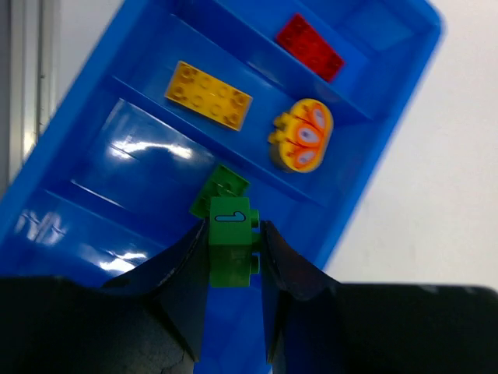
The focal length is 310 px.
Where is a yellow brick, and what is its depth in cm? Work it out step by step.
Pixel: (196, 89)
Opposite edges: (172, 78), (245, 113)
Size in pixels = sqrt((245 - 172)**2 + (113 - 78)**2) = 81 px
True size ~ 6.4 cm
Depth = focal length * true size / size in pixels = 310 * 6.4 / 81 = 24.5 cm
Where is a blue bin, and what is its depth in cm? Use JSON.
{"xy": [101, 196], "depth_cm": 24.6}
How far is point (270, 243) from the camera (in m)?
0.109
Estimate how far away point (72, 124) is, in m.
0.168
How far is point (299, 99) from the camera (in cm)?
28.2
